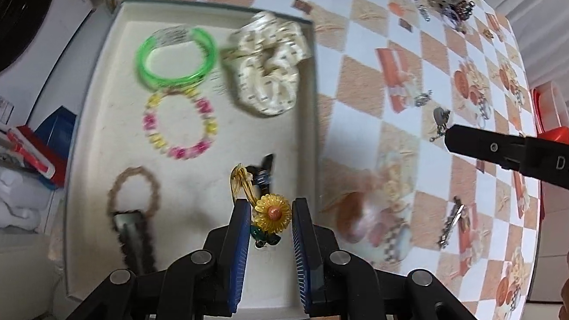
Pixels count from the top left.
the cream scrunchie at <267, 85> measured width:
68 millimeters
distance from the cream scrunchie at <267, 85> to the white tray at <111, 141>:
156 millimeters
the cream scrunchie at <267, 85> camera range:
241 millimeters
